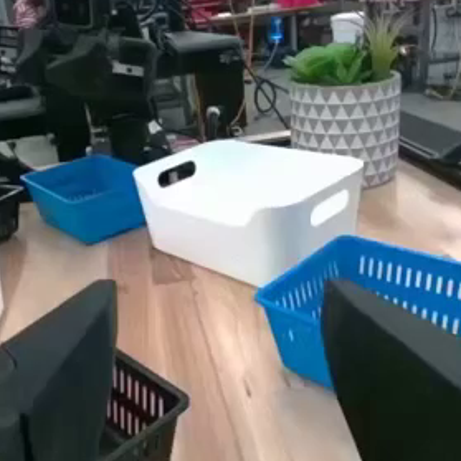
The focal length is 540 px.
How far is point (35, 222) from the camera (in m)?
0.661
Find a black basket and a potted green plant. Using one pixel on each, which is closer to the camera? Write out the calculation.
Black basket: pixel (149, 400), depth ≈ 28.8 cm
Potted green plant: pixel (342, 76), depth ≈ 63.7 cm
Compare the depths: 28.8 < 63.7
Answer: black basket
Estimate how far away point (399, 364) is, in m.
0.077
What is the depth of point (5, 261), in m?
0.569
